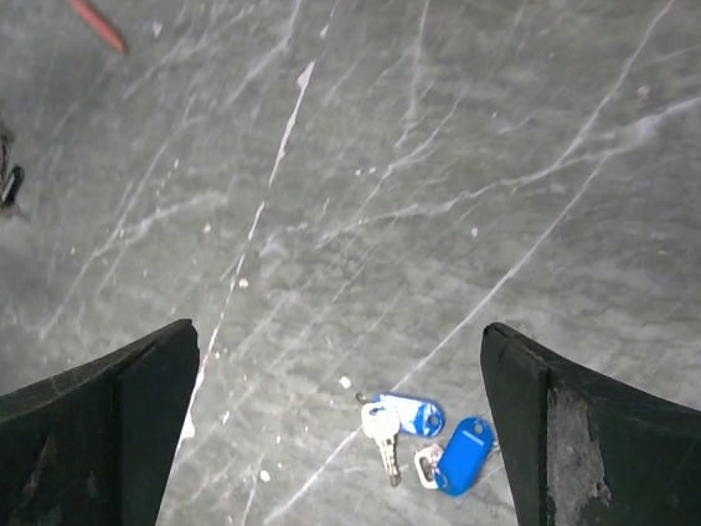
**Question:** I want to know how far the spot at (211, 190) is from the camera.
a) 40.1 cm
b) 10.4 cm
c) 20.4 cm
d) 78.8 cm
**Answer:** a)

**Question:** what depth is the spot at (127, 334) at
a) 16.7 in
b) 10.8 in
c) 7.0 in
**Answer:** a)

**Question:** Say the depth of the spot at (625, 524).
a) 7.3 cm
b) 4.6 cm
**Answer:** a)

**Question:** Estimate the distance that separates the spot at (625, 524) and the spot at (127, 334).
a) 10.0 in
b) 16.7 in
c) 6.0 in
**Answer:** b)

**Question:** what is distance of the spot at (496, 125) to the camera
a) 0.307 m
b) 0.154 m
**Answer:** a)

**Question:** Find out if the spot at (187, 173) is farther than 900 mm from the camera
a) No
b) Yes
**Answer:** a)

